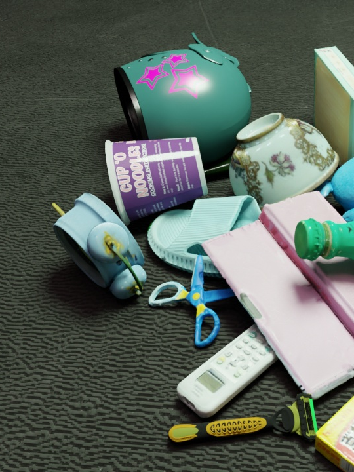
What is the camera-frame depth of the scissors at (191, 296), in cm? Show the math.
Edge pixels: (156, 286), (215, 338)
Real size parallel to the image plane ≈ 9.3 cm
Apparent size = √((215 − 156)² + (338 − 286)²) = 79 px
Focal length ≈ 600 px
Depth = focal length × real size / apparent size = 600 × 9.3 / 79 = 70.6 cm
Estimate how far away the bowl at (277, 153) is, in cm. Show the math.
Edge pixels: (230, 160), (339, 160)
Real size parallel to the image plane ≈ 15.4 cm
Apparent size = 339 − 230 = 109 px
Depth = focal length × real size / apparent size = 600 × 15.4 / 109 = 84.8 cm
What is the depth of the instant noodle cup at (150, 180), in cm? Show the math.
Edge pixels: (109, 179), (205, 179)
Real size parallel to the image plane ≈ 13.6 cm
Apparent size = 205 − 109 = 96 px
Depth = focal length × real size / apparent size = 600 × 13.6 / 96 = 85.0 cm
